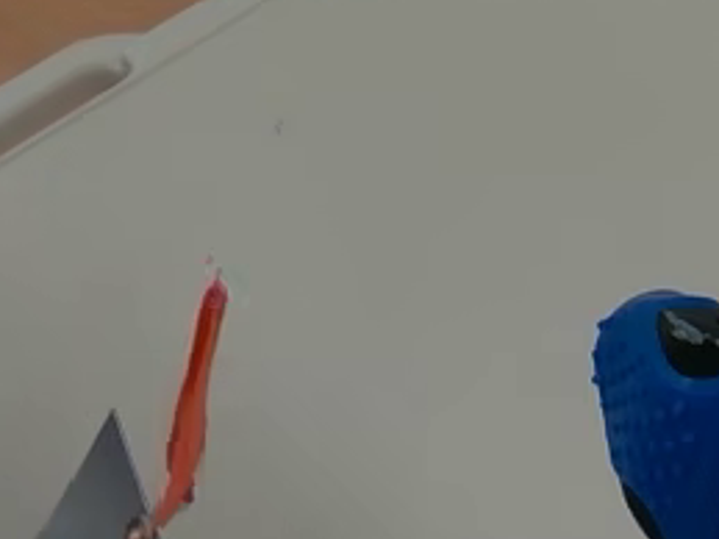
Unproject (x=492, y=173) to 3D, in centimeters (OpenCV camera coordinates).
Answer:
(4.2, -3.1, 35.8)

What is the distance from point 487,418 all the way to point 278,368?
0.200ft

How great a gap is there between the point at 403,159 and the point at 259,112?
5.4cm

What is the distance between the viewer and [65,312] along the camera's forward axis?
328mm

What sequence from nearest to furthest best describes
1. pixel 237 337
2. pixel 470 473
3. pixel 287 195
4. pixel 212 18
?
pixel 470 473 < pixel 237 337 < pixel 287 195 < pixel 212 18

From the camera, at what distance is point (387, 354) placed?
31.8 centimetres

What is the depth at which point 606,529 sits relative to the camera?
0.285 meters

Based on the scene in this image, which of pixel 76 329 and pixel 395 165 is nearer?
pixel 76 329

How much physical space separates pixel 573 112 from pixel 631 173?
3.2cm

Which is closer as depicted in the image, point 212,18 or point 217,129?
point 217,129

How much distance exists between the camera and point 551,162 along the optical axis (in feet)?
1.185

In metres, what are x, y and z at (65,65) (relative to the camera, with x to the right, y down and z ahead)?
(-0.111, -0.077, 0.405)

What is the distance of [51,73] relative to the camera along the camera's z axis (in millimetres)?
404

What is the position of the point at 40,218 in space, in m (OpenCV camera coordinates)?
(-0.105, -0.017, 0.349)

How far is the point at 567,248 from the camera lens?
1.114 feet

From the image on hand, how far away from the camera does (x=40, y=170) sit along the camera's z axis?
361 millimetres

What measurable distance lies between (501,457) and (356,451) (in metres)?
0.039

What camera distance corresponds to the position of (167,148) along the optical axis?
36.7cm

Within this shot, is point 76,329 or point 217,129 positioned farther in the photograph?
point 217,129

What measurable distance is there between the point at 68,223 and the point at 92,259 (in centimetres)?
1.8

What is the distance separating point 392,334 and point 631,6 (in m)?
0.165

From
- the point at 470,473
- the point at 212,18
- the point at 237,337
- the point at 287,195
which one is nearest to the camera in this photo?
the point at 470,473

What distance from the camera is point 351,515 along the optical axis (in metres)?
0.288
